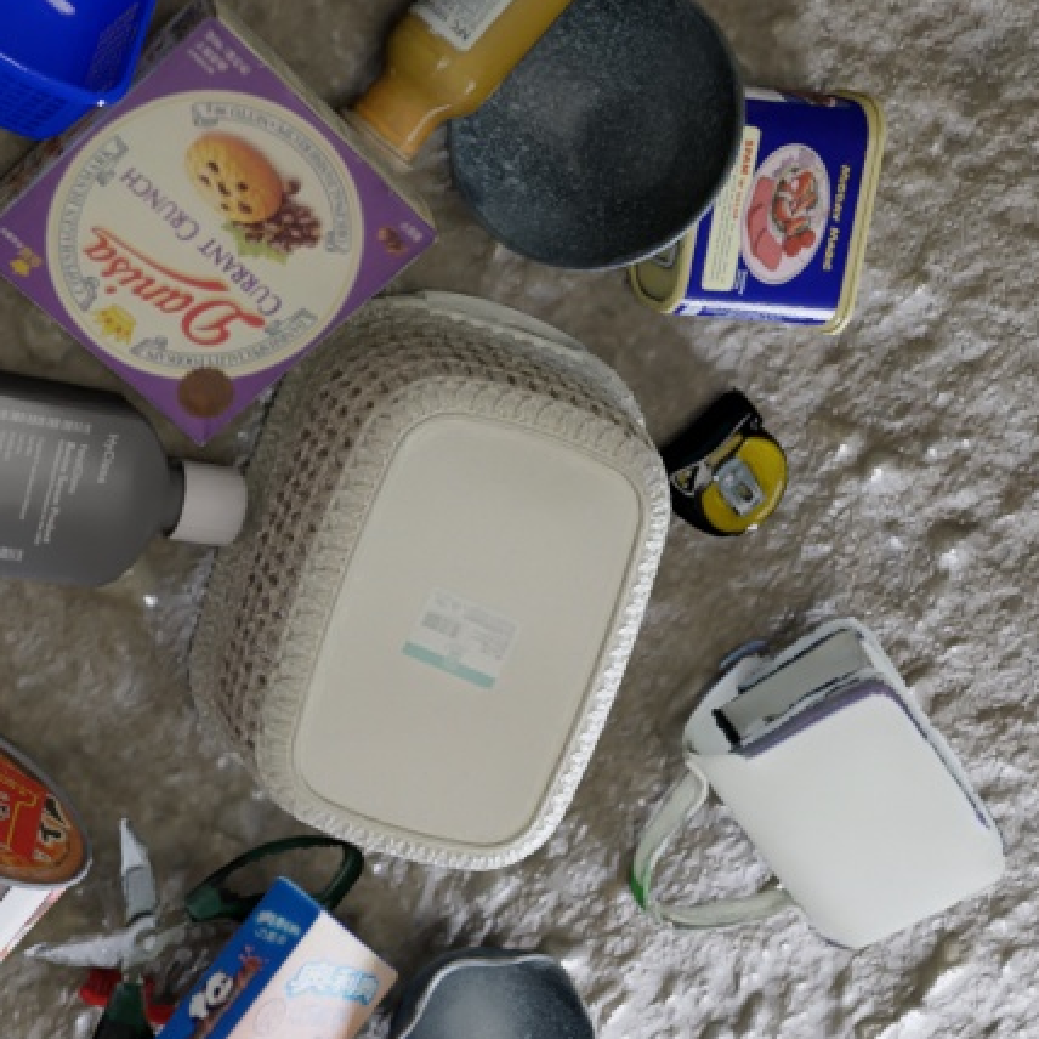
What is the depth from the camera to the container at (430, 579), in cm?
99.1
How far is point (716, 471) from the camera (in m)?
1.071
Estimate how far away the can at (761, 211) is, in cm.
105.1
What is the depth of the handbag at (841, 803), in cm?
112.7
